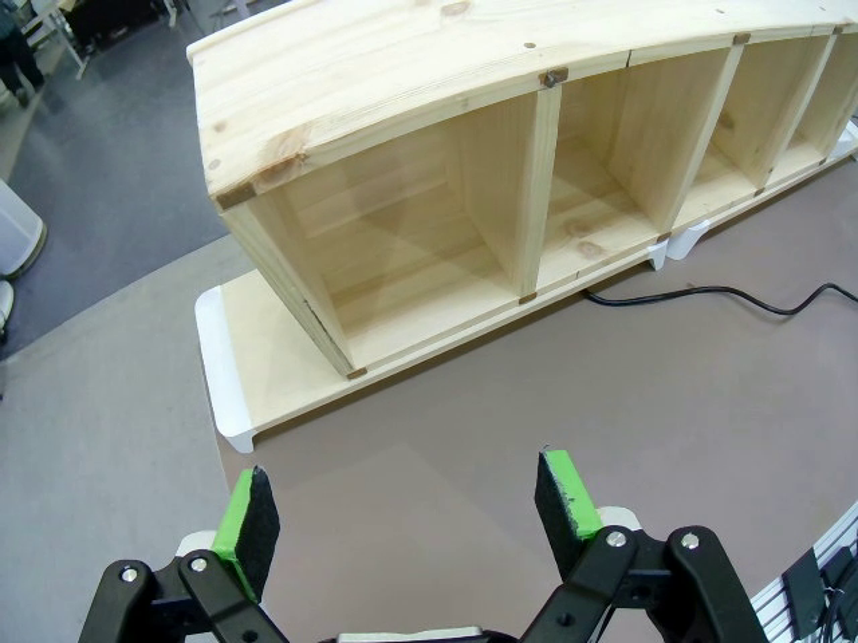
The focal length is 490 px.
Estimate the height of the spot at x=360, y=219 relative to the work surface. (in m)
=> Around 0.060 m.
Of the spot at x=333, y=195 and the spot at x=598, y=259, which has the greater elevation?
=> The spot at x=333, y=195.
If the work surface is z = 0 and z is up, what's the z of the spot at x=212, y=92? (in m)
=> Around 0.333 m.
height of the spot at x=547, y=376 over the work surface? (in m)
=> Around 0.000 m.
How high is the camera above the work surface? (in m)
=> Around 0.498 m.
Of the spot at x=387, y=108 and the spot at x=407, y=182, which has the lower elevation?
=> The spot at x=407, y=182.
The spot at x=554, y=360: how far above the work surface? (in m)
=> Around 0.000 m.
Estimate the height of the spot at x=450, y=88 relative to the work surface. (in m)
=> Around 0.334 m.
